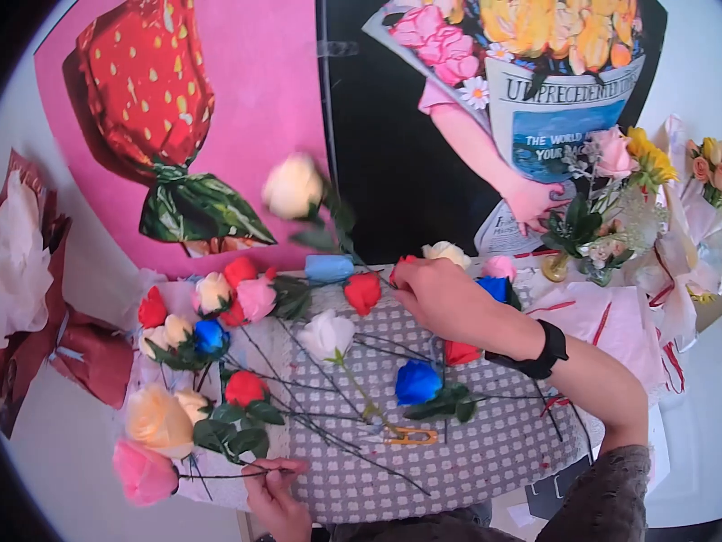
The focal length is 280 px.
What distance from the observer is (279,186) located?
24.1 centimetres

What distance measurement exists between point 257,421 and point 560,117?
1.840ft

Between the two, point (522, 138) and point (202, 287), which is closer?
point (522, 138)

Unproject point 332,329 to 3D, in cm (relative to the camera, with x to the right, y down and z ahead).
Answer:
(-3.6, 7.5, 34.8)

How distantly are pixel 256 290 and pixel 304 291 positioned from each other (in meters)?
0.079

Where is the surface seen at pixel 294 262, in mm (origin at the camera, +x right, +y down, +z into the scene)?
(-124, -15, 507)

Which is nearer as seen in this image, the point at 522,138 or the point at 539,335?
the point at 539,335

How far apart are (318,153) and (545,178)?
32.3 centimetres

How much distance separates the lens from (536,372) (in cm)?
22.0

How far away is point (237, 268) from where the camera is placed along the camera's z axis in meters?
0.389

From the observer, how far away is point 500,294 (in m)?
0.368

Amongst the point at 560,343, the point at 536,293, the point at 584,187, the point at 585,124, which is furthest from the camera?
the point at 536,293

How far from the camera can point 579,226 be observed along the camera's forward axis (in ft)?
1.072

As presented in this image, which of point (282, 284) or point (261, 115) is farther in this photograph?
point (282, 284)

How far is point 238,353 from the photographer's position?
387 mm

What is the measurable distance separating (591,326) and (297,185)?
1.651 ft

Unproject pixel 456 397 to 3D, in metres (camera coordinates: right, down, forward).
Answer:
(0.119, 0.164, 0.318)

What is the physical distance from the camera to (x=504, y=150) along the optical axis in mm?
293

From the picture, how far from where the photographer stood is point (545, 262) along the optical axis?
17.83 inches

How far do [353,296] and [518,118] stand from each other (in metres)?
0.324

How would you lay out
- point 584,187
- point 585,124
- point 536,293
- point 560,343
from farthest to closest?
point 536,293, point 584,187, point 585,124, point 560,343

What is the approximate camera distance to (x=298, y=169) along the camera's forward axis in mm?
240

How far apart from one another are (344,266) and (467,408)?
0.269m
